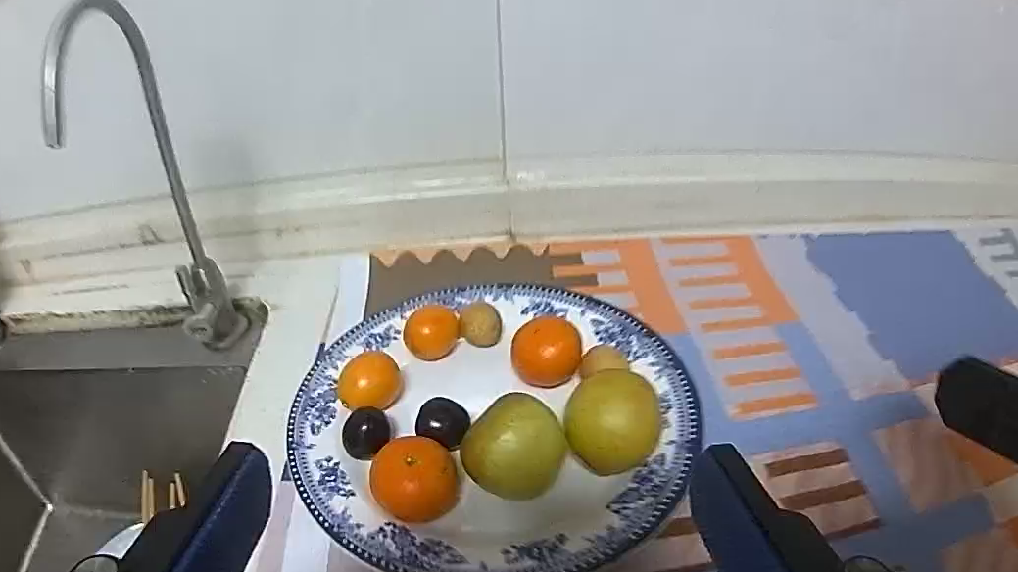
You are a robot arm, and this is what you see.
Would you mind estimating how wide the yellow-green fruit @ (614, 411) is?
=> Probably around 4.6 centimeters.
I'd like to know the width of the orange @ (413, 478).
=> Close to 4.0 centimeters.
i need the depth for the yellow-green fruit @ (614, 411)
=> I'd estimate 26.2 centimeters.
